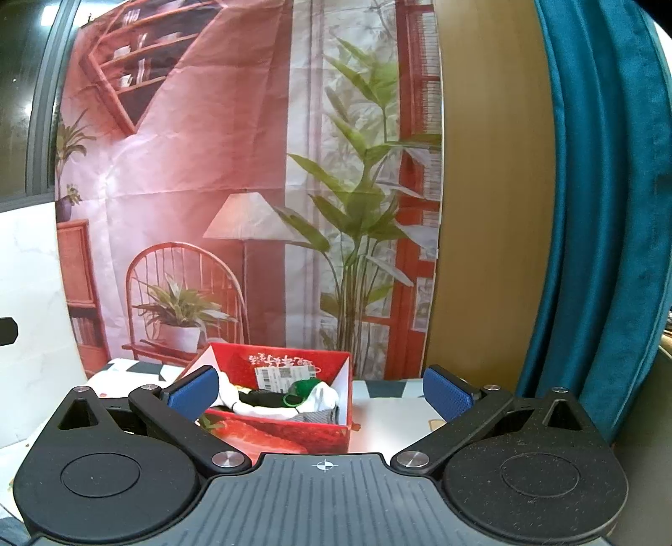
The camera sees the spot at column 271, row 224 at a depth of 796 millimetres.
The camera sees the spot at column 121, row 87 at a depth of 684 millimetres.
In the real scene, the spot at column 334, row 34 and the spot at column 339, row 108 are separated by 235 millimetres, point to point.
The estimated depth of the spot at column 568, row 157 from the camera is 464 millimetres.
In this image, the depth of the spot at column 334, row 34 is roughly 628 millimetres.
